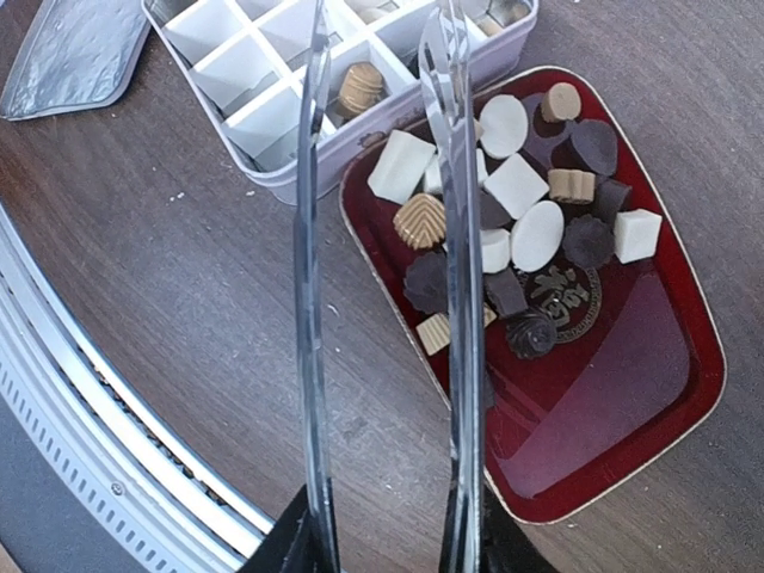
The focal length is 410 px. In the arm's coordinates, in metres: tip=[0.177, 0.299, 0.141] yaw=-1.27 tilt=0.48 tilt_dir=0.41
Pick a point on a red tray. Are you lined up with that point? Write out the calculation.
Red tray: at (585, 414)
Spot straight below the gripper: (407, 394)
Gap right in the image ≈ 0.107 m
Gap up in the image ≈ -0.020 m
Image right, in the arm's axes = (cos(yaw), sin(yaw)) = (cos(-1.27), sin(-1.27)) = (0.296, -0.955)
Image up, in the arm's axes = (-sin(yaw), cos(yaw)) = (0.955, 0.296)
Move = gap right × image right + gap up × image up = 0.107 × (0.296, -0.955) + (-0.020) × (0.955, 0.296) = (0.013, -0.108) m
Goal = tip + move = (0.177, 0.299) + (0.013, -0.108) = (0.190, 0.191) m
Distance to move = √(0.013² + (-0.108)²) = 0.109 m
Lined up (within 0.02 m)? 0.109 ≥ 0.02, so no
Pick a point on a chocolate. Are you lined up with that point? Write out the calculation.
Chocolate: at (587, 241)
Spot straight below the gripper: (407, 394)
Gap right in the image ≈ 0.100 m
Gap up in the image ≈ 0.081 m
Image right, in the arm's axes = (cos(yaw), sin(yaw)) = (cos(-1.27), sin(-1.27)) = (0.296, -0.955)
Image up, in the arm's axes = (-sin(yaw), cos(yaw)) = (0.955, 0.296)
Move = gap right × image right + gap up × image up = 0.100 × (0.296, -0.955) + 0.081 × (0.955, 0.296) = (0.107, -0.072) m
Goal = tip + move = (0.177, 0.299) + (0.107, -0.072) = (0.284, 0.227) m
Distance to move = √(0.107² + (-0.072)²) = 0.129 m
Lined up (within 0.02 m)? 0.129 ≥ 0.02, so no
